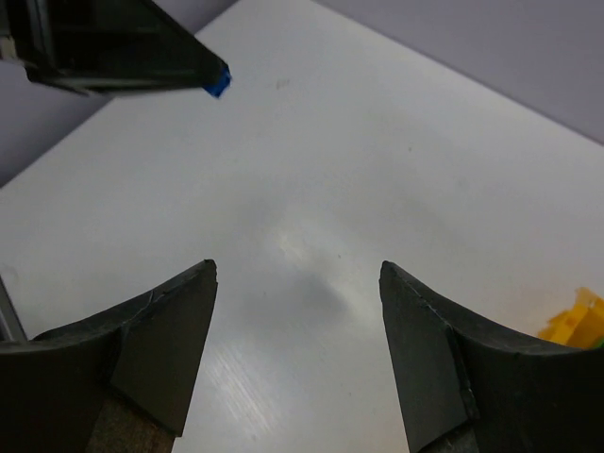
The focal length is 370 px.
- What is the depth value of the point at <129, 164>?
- Around 0.600 m
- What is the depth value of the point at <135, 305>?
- Around 0.097 m
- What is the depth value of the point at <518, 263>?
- Around 0.406 m
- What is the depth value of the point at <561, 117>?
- Around 0.458 m
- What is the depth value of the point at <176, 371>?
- Around 0.106 m
